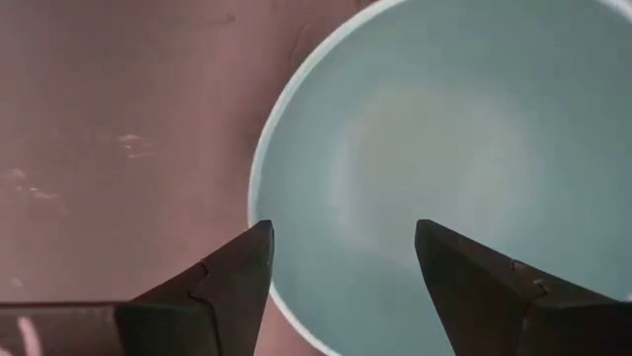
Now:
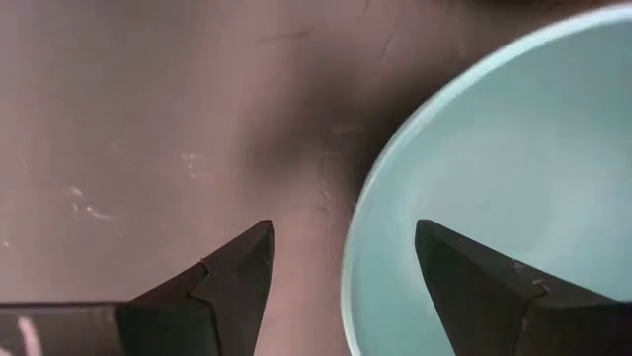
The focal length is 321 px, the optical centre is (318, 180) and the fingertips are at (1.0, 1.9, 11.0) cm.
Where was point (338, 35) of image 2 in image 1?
[260, 20]
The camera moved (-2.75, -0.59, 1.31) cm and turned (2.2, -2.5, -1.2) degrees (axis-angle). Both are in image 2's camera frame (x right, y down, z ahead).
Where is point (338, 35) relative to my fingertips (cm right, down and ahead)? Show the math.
Same point in image 1: (260, 20)
Lens distortion: small
With the camera's turn undone = (260, 20) rotated by (-2.2, 2.5, 1.2) degrees = (278, 35)
Parallax in x = 278 - 338 = -60 px
Pixels from centre = 278 - 318 = -40 px
Depth = (focal length · move right - pixels from centre · move ahead) / parallax = (321 · (-2.75) - (-40) · 1.31) / (-60) = (-882.75 - (-52.4)) / (-60) = -830.35 / (-60) = 13.8 cm
Right of the camera = (x - centre x) · depth / focal length = (338 - 318) · 13.8 / 321 = 0.9 cm
Down from the camera = (y - centre y) · depth / focal length = (35 - 180) · 13.8 / 321 = -6.2 cm
Offset = (right, down, depth) - fingertips = (0.9, -6.2, 13.8) - (1.0, 1.9, 11.0) = (-0.1, -8.1, 2.8) cm
Would closing now pinch that exact spot? no
